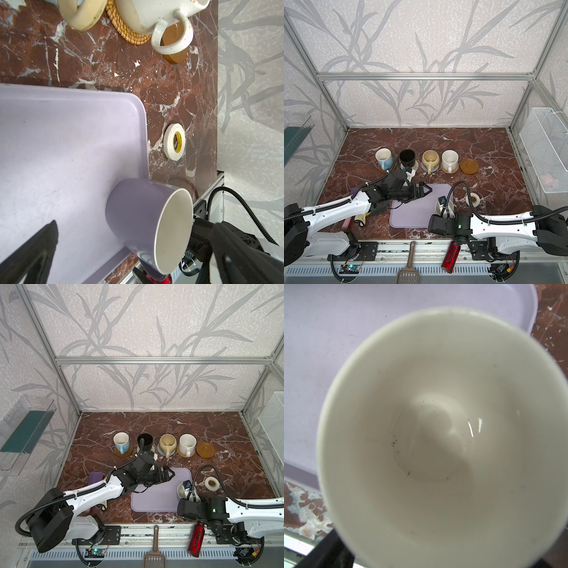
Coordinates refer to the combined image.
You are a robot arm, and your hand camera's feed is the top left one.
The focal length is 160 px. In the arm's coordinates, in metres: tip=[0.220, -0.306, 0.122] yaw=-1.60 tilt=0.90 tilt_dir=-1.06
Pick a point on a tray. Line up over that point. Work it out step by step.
Tray: at (5, 147)
Where the gripper would land: (55, 189)
Offset right in the picture ≈ -0.039 m
Offset up in the picture ≈ 0.044 m
Picture right, in the arm's axes = (cos(yaw), sin(yaw)) = (cos(-1.60), sin(-1.60)) = (-0.029, -1.000)
Picture up, in the arm's axes = (-sin(yaw), cos(yaw)) = (1.000, -0.029)
Move = offset right · picture right + offset up · picture up = -0.039 · (-0.029, -1.000) + 0.044 · (1.000, -0.029) = (0.045, 0.038) m
Target = tip + move = (0.220, -0.306) + (0.045, 0.038) = (0.265, -0.268) m
Distance to move = √(0.045² + 0.038²) = 0.059 m
Already lined up (within 0.02 m)? 0.059 ≥ 0.02, so no
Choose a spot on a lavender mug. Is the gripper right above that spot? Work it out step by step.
Lavender mug: at (133, 211)
Where the gripper would land: (55, 189)
Offset right in the picture ≈ 0.064 m
Offset up in the picture ≈ -0.028 m
Picture right, in the arm's axes = (cos(yaw), sin(yaw)) = (cos(-1.60), sin(-1.60)) = (-0.029, -1.000)
Picture up, in the arm's axes = (-sin(yaw), cos(yaw)) = (1.000, -0.029)
Move = offset right · picture right + offset up · picture up = 0.064 · (-0.029, -1.000) + (-0.028) · (1.000, -0.029) = (-0.030, -0.063) m
Target = tip + move = (0.220, -0.306) + (-0.030, -0.063) = (0.190, -0.369) m
Distance to move = √((-0.030)² + (-0.063)²) = 0.070 m
Lined up (within 0.02 m)? 0.070 ≥ 0.02, so no
